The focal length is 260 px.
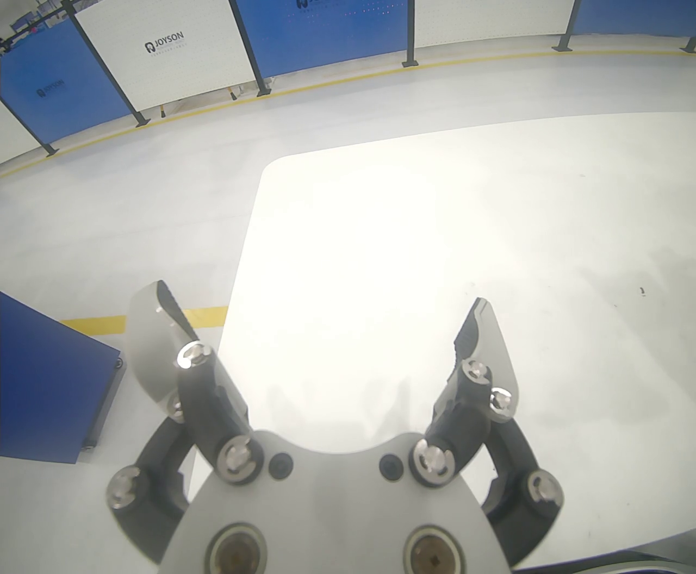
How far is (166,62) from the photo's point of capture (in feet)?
7.821

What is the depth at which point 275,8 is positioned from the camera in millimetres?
2084

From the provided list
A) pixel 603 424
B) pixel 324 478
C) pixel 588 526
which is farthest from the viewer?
pixel 603 424

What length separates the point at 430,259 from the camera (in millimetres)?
341

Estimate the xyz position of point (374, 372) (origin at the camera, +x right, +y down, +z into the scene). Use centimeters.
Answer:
(3.8, 8.8, 26.9)

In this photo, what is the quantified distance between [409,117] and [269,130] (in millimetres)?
1190

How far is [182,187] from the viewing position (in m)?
1.964

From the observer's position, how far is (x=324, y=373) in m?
0.278

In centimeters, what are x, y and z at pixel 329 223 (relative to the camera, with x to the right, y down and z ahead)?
(-1.3, -10.3, 42.0)

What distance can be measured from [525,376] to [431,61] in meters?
3.315

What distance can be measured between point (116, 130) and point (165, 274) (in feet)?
9.619

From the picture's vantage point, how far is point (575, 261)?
11.75 inches

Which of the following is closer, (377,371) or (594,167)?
(377,371)

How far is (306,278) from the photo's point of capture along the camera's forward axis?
36.1cm

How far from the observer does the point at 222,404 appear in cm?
7.3

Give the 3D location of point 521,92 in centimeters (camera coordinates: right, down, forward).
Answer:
(144.3, -152.9, 191.8)

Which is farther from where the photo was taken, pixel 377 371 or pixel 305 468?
pixel 377 371

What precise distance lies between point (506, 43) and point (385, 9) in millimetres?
1286

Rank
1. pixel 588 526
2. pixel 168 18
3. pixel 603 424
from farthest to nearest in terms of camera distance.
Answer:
pixel 168 18 → pixel 603 424 → pixel 588 526

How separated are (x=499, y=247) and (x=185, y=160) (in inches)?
105.09

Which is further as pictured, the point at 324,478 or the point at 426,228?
the point at 426,228

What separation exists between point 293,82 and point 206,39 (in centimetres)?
87.2

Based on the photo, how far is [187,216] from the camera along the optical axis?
1728mm
